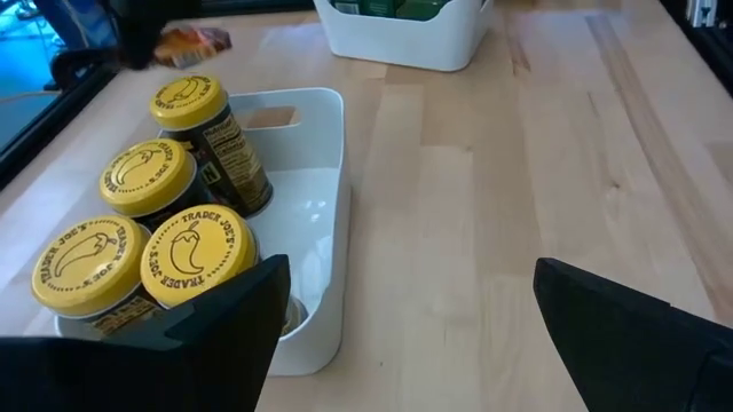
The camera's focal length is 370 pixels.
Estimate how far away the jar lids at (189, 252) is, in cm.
14.9
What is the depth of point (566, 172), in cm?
30.8
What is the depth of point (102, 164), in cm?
39.1
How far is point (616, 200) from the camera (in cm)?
28.4
